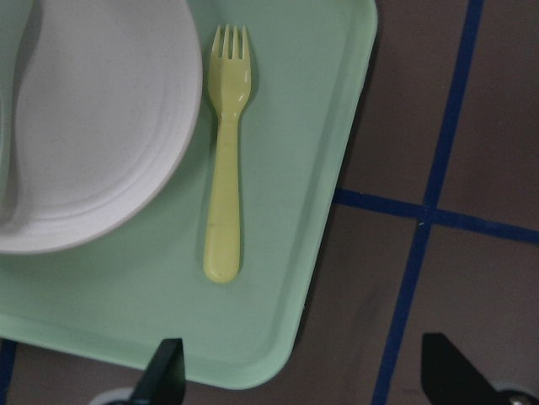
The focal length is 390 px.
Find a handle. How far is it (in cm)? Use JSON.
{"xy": [221, 255], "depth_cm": 23.7}
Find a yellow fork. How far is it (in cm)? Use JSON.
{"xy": [229, 78], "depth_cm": 23.4}
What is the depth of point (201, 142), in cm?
24.2
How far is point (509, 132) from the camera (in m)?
0.248
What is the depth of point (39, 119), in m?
0.234
